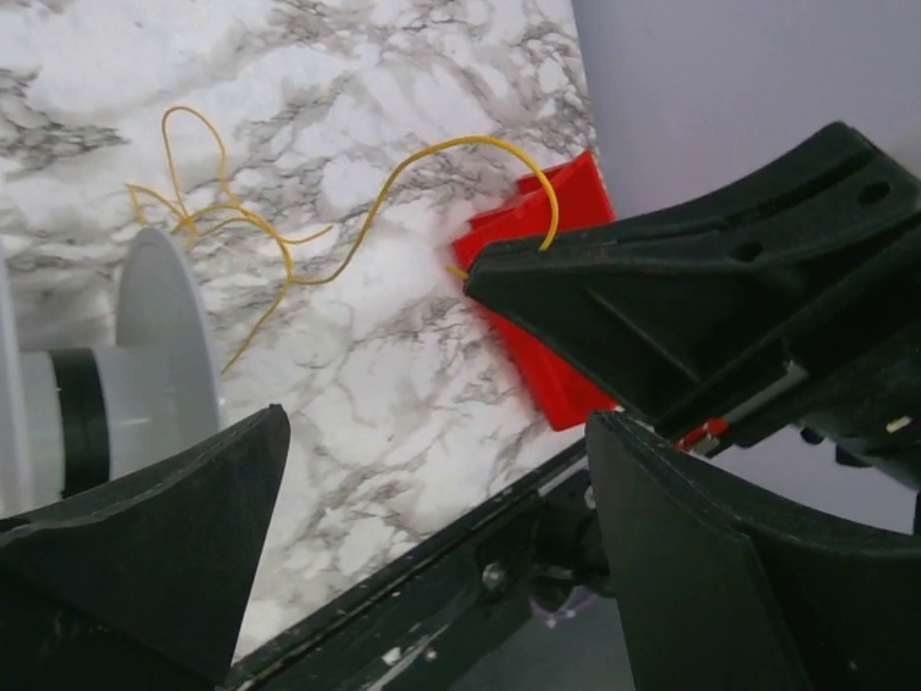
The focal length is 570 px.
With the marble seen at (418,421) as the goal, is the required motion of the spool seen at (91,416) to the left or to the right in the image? right
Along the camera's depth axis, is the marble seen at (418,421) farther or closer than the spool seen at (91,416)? farther
